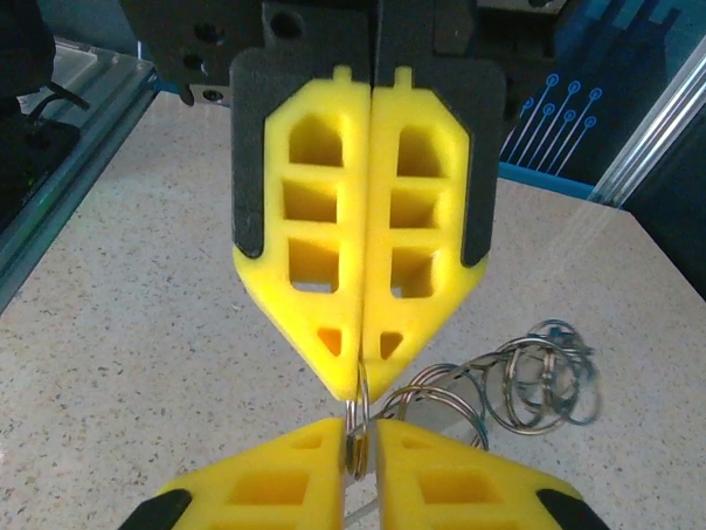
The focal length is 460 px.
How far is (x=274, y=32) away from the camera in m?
0.09

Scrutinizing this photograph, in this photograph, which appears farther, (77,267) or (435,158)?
(77,267)

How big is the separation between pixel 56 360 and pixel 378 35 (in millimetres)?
279

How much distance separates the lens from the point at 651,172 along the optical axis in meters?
0.72

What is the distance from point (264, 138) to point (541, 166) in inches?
29.84

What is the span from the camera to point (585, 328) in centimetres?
45.2

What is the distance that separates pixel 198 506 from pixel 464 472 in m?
0.04

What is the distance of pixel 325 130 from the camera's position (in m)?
0.09

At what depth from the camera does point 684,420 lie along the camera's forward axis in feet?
1.29

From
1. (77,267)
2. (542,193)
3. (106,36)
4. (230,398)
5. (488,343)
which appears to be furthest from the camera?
(542,193)

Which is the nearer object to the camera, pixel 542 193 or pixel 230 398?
pixel 230 398

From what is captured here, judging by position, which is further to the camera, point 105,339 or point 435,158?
point 105,339

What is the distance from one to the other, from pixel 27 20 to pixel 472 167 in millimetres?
339

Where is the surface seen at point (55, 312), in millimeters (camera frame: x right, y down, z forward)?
(-194, 31, 295)

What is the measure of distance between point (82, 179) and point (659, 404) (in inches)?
21.62

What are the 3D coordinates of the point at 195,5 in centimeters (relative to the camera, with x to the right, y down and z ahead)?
(-3.1, -5.2, 9.1)

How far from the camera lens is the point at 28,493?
0.22 metres

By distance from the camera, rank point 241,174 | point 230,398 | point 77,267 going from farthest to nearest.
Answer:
point 77,267
point 230,398
point 241,174

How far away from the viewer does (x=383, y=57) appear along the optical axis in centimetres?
8.5

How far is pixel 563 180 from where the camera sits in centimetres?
75.7

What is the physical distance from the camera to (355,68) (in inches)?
3.39

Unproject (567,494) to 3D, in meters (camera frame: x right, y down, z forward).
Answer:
(0.029, 0.031, 0.062)

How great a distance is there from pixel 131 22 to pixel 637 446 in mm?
424
